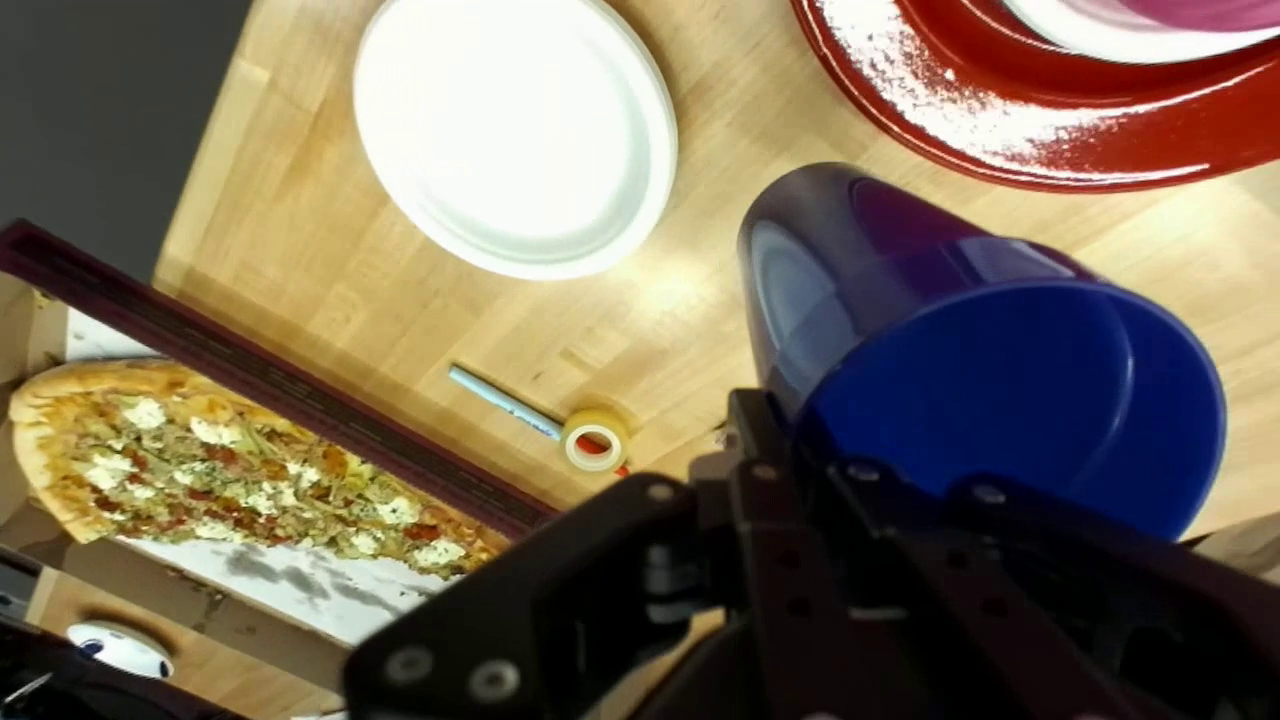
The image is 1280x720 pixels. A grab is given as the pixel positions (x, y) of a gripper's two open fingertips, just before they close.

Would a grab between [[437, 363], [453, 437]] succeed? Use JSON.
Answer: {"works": false, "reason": "misses"}

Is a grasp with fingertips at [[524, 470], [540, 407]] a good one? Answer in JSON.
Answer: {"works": false, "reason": "slips"}

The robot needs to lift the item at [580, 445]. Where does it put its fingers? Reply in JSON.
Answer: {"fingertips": [[552, 450], [625, 405]]}

